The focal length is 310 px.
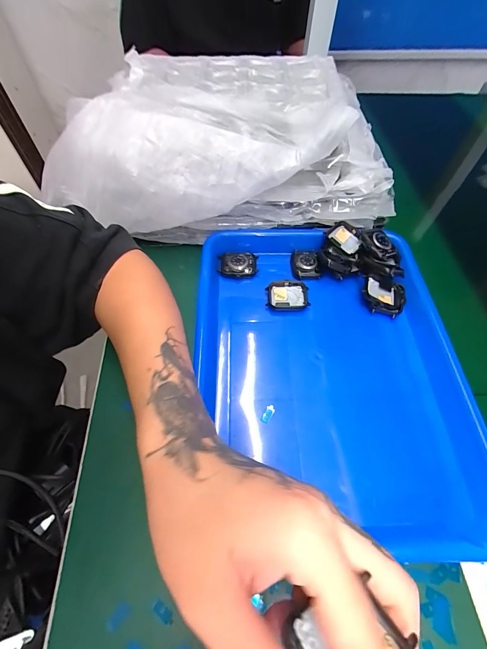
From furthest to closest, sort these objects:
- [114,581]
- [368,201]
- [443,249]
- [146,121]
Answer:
[443,249]
[368,201]
[146,121]
[114,581]

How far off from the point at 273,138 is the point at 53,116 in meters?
1.331

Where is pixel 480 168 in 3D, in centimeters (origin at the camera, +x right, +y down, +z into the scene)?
(55.9, -36.7, 72.6)

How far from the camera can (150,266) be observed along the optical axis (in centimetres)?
29.2

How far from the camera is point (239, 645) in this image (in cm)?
11.1

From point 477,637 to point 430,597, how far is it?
3.2 centimetres

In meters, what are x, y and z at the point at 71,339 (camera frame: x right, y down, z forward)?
(-0.180, 0.016, 0.323)

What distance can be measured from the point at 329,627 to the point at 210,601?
0.044 metres

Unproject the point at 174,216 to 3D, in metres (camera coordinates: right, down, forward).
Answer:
(-0.076, -0.120, 0.343)

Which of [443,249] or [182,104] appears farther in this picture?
[443,249]

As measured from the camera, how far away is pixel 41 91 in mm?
1161

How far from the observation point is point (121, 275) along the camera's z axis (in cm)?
26.7

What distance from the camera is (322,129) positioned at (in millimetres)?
303

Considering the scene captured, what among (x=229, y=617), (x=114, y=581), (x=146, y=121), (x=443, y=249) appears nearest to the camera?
(x=229, y=617)

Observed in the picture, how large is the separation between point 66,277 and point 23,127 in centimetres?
113.5

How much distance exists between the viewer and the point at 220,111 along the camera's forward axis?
34.1 centimetres

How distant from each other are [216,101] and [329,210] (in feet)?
0.593

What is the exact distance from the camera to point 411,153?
81.4cm

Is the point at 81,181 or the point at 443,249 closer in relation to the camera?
the point at 81,181

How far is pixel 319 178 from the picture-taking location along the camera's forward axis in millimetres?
341

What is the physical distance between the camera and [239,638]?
11.2cm

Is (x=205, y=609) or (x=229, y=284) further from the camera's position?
(x=229, y=284)

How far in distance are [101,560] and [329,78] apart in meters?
0.585
